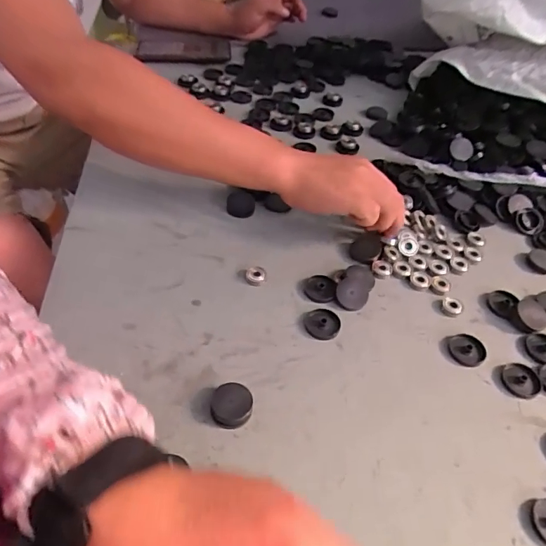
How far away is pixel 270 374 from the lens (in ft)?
1.275

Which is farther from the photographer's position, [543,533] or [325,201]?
[325,201]

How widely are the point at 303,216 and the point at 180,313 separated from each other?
195 millimetres

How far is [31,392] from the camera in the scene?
23.7cm

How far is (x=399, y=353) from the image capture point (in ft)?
1.364

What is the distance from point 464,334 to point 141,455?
1.043ft

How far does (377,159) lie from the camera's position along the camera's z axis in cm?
61.1

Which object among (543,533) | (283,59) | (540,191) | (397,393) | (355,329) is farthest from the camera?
(283,59)

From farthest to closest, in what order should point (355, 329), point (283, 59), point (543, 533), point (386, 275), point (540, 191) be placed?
point (283, 59) → point (540, 191) → point (386, 275) → point (355, 329) → point (543, 533)

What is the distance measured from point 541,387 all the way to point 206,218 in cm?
37.6

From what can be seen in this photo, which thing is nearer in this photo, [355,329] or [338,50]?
[355,329]

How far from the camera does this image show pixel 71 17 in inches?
16.28

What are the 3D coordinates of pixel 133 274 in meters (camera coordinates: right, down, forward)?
(-0.141, 0.001, 0.454)

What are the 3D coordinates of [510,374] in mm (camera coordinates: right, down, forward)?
(214, 91, 402)

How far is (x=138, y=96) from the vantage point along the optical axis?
1.404 feet

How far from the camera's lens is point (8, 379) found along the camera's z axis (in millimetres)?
243

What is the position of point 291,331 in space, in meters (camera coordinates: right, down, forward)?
(0.017, 0.055, 0.421)

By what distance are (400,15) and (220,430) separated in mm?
994

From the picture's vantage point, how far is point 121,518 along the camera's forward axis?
20.1cm

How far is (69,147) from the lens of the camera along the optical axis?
80.5 centimetres

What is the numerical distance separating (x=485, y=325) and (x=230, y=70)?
60.3 cm

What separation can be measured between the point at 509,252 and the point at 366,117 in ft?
1.062
